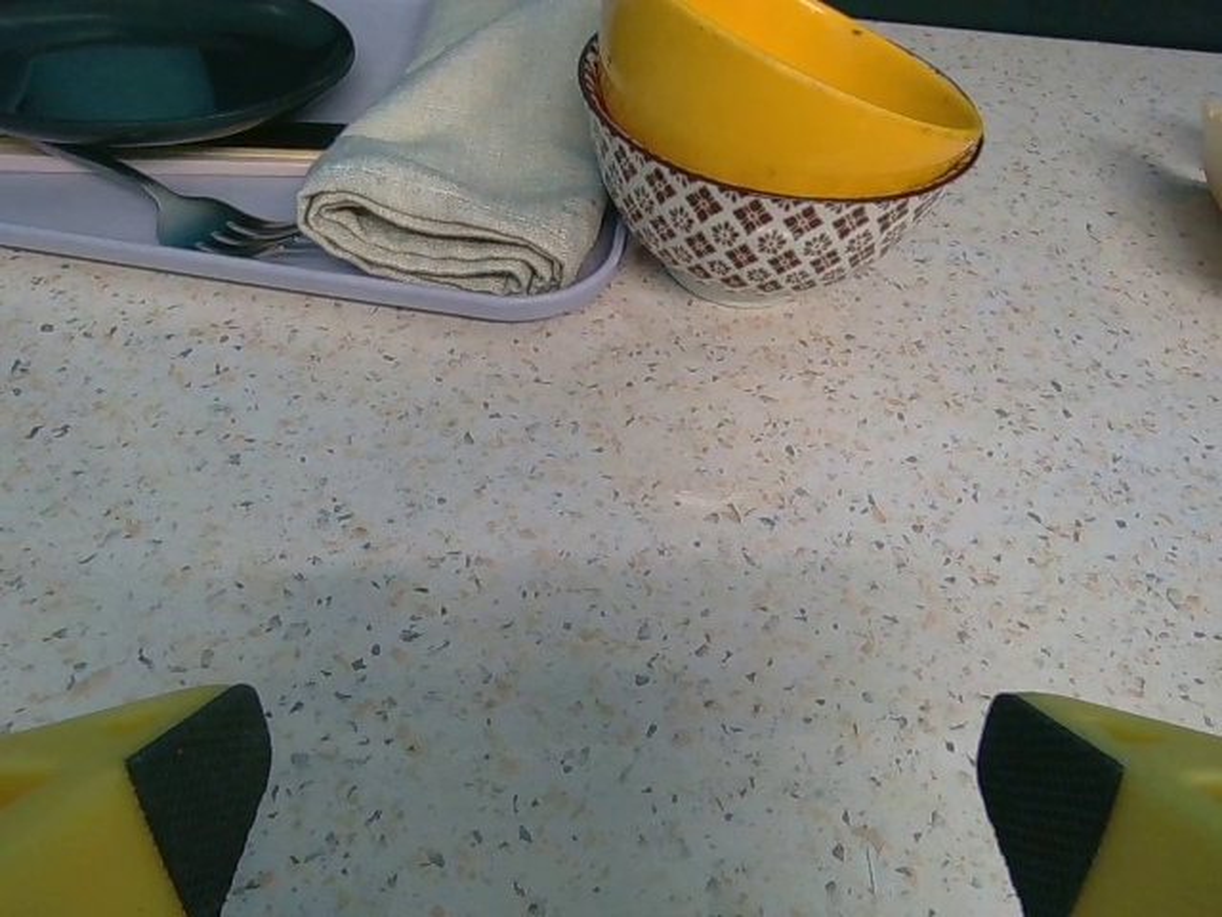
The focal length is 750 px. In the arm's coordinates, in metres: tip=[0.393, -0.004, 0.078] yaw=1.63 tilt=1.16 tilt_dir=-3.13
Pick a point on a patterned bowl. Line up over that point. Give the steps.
Patterned bowl: at (739, 247)
Where the gripper would land: (582, 846)
Error right in the image ≈ 0.033 m
Error up in the image ≈ 0.135 m
Image right, in the arm's axes = (cos(yaw), sin(yaw)) = (cos(1.63), sin(1.63)) = (-0.059, 0.998)
Image up, in the arm's axes = (-sin(yaw), cos(yaw)) = (-0.998, -0.059)
Move = error right × image right + error up × image up = 0.033 × (-0.059, 0.998) + 0.135 × (-0.998, -0.059) = (-0.137, 0.025) m
New position = tip + move = (0.393, -0.004) + (-0.137, 0.025) = (0.256, 0.021) m
Length of the move = √((-0.137)² + 0.025²) = 0.139 m
Lined up before moving (within 0.02 m)? 0.139 ≥ 0.02, so no
